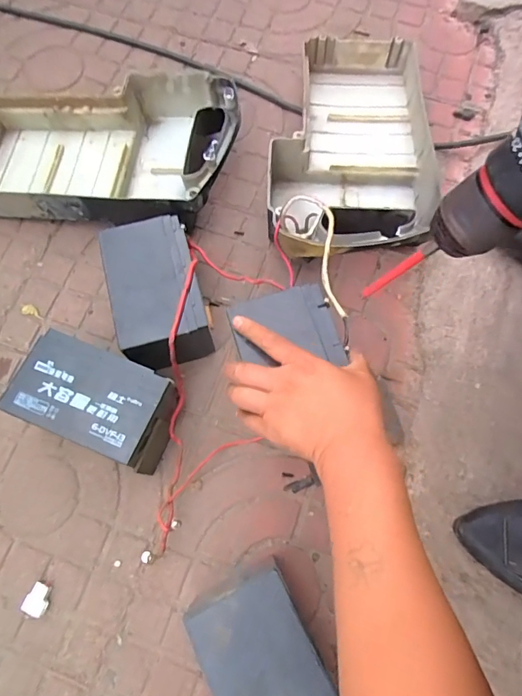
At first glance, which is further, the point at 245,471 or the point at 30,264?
the point at 30,264

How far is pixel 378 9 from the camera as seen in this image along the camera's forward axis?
773 mm

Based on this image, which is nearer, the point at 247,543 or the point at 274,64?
the point at 247,543

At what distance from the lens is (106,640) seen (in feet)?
1.555

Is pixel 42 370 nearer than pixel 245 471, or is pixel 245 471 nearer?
pixel 42 370

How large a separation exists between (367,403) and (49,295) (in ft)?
1.514

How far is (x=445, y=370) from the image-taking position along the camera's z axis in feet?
1.790

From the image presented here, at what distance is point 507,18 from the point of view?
0.746 meters

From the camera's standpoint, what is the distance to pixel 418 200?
616 mm

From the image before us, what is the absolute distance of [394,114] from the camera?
0.675m

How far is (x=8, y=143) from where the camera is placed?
0.676 meters

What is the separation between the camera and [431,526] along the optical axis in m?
0.487

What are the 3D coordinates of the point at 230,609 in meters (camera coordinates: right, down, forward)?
(-0.027, 0.233, 0.392)

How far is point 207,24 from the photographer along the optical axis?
75.9 cm

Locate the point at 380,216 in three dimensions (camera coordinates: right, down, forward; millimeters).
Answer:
(148, -162, 544)

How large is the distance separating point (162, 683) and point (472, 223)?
52.0cm

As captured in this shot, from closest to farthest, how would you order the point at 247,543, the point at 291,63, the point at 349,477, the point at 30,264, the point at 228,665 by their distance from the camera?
the point at 349,477 < the point at 228,665 < the point at 247,543 < the point at 30,264 < the point at 291,63

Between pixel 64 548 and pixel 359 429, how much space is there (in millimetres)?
381

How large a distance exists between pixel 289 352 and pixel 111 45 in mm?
675

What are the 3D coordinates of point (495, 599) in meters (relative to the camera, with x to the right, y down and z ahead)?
(0.238, 0.255, 0.446)

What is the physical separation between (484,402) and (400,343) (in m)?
0.121

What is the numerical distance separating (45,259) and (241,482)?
1.325 ft

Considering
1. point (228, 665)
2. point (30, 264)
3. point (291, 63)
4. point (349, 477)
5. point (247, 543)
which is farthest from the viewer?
point (291, 63)
